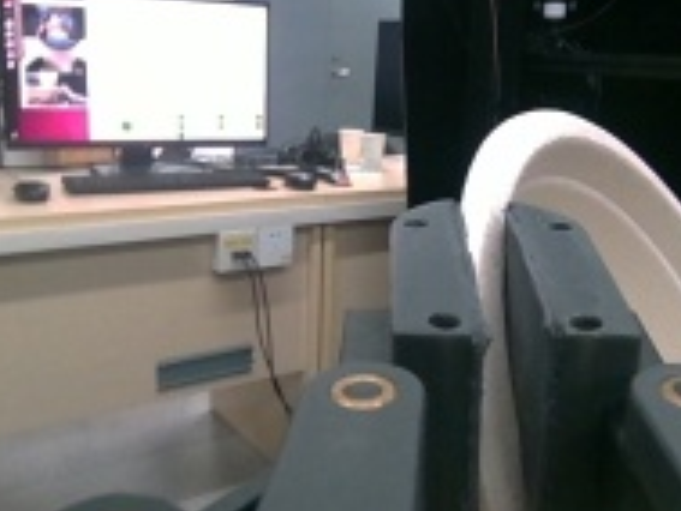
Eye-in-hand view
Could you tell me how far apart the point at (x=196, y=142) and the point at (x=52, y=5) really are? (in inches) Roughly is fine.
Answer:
I'd say 17in.
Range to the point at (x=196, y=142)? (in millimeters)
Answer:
Depth: 1919mm.
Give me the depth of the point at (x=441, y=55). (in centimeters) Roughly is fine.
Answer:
Maybe 144cm.
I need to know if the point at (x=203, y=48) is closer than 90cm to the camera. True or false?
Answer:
False
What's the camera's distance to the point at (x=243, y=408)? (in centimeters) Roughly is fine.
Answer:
Maybe 214cm.
